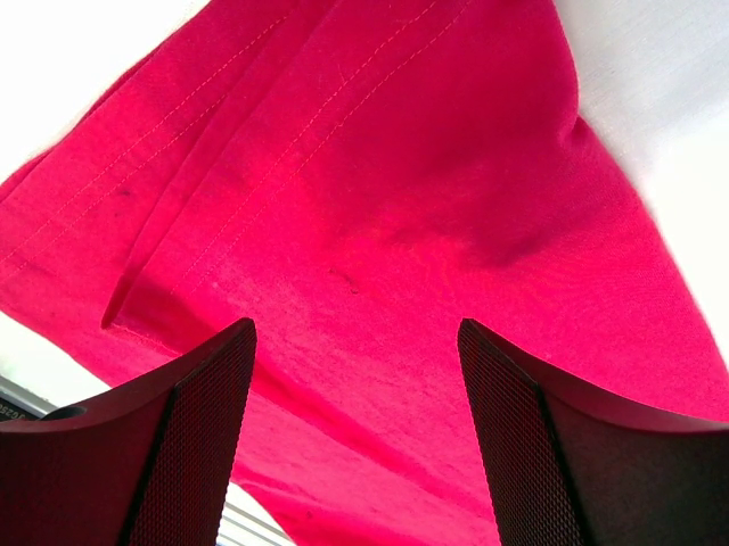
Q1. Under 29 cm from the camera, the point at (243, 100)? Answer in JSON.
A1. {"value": true}

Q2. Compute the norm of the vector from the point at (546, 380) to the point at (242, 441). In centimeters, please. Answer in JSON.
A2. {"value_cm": 21.1}

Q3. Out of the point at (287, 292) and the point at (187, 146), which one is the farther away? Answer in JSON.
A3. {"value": "point at (287, 292)"}

